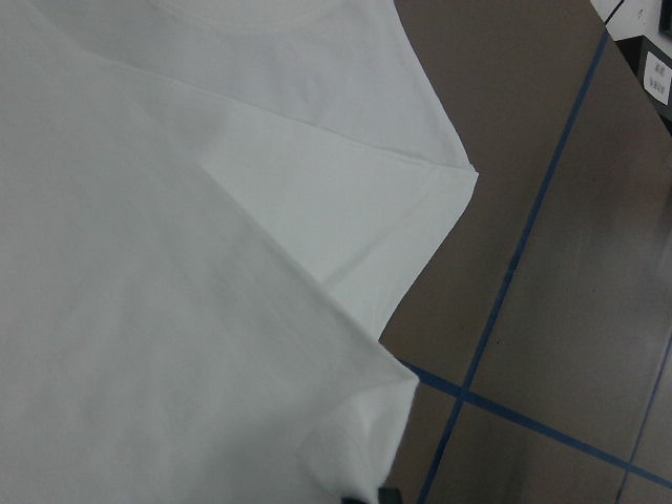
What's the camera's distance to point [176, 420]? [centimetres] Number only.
24.3

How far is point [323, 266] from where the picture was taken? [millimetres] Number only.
329

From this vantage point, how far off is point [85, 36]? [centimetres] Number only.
23.5

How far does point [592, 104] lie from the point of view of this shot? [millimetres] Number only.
499

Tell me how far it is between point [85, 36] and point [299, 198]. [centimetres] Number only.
14.3

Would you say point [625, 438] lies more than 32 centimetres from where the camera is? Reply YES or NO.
YES

